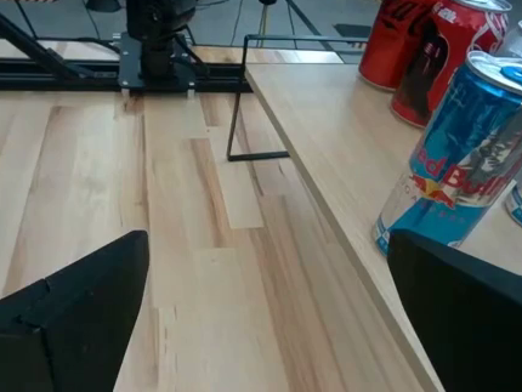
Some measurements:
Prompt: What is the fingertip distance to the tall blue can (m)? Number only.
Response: 0.148

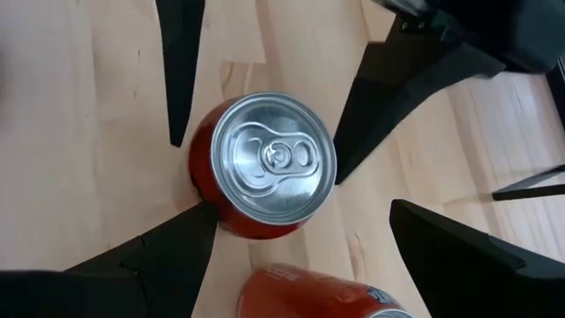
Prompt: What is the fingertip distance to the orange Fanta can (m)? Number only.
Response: 0.063

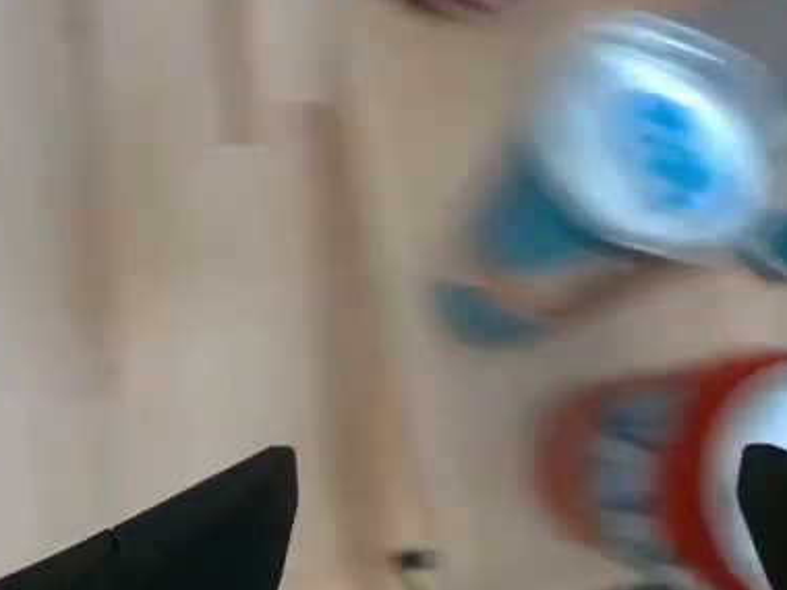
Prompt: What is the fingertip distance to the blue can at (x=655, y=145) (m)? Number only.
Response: 0.069

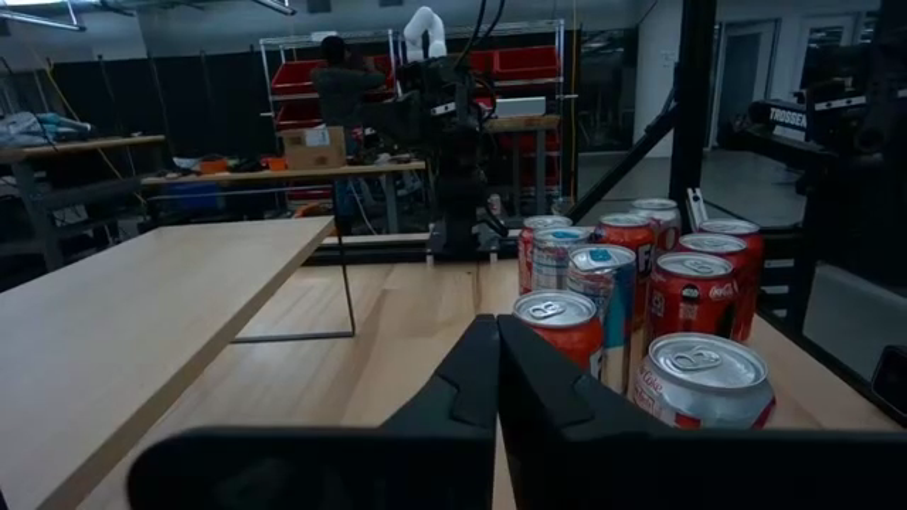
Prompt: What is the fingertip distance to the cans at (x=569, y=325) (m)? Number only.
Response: 0.162

